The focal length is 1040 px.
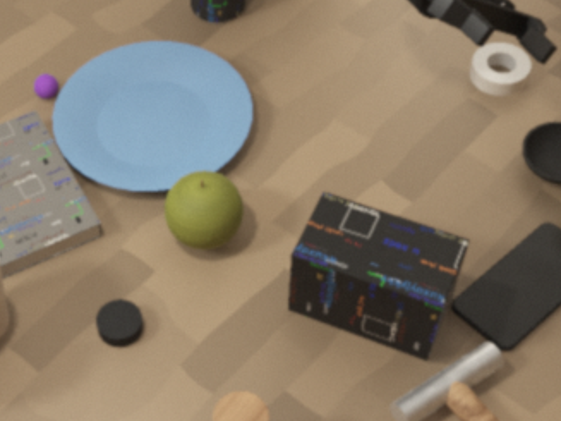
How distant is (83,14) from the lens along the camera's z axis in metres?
1.257

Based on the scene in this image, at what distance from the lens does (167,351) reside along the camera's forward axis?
979mm

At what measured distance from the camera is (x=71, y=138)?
3.668ft

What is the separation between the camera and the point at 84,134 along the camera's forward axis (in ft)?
3.705

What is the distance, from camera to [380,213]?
965 millimetres
